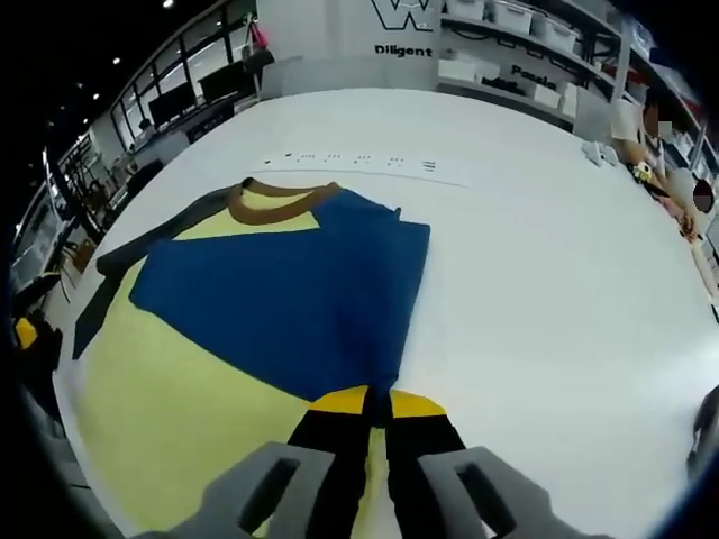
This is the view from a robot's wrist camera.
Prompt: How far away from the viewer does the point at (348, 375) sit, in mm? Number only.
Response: 124

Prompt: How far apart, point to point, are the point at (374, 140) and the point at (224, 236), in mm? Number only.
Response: 250

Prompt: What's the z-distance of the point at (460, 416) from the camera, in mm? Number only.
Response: 115

